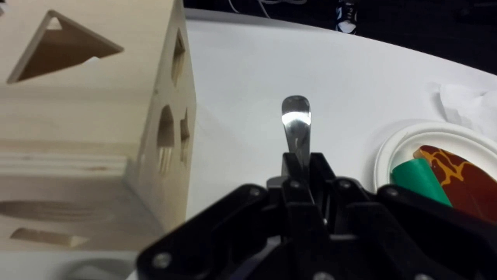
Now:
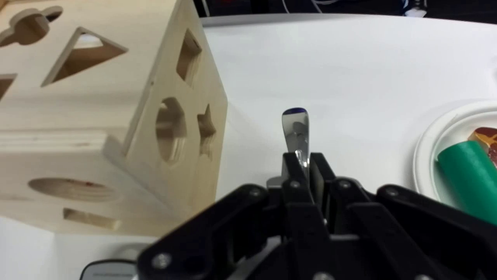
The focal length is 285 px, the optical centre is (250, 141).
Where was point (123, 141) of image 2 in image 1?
[136, 161]
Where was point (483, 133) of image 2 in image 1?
[426, 150]
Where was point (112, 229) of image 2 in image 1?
[69, 245]
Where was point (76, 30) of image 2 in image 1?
[47, 14]
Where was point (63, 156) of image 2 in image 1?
[66, 180]
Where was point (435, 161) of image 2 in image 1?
[390, 174]
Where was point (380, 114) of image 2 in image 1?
[343, 127]
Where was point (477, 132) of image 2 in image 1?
[421, 149]
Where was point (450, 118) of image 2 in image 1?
[402, 135]
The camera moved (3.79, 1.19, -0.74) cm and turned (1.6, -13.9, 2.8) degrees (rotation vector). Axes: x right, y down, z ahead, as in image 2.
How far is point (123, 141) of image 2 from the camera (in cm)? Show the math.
Same point in image 1: (136, 161)
Lens distortion: small
With the camera's turn undone = (136, 161) rotated by (-1.6, 13.9, -2.8) degrees = (211, 171)
Disparity in x = 211 - 123 = 88 px
Pixels from centre = 211 - 250 = -39 px
Depth = (focal length * move right - pixels from centre * move ahead) / disparity = (285 * 3.79 - (-39) * (-0.74)) / 88 = (1080.15 - 28.86) / 88 = 1051.29 / 88 = 11.9 cm
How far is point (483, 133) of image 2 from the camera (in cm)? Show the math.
Same point in image 1: (426, 150)
Lens distortion: small
With the camera's turn undone = (426, 150) rotated by (-1.6, 13.9, -2.8) degrees = (542, 148)
Disparity in x = 542 - 483 = 59 px
Pixels from centre = 542 - 250 = 292 px
Depth = (focal length * move right - pixels from centre * move ahead) / disparity = (285 * 3.79 - 292 * (-0.74)) / 59 = (1080.15 - (-216.08)) / 59 = 1296.23 / 59 = 22.0 cm
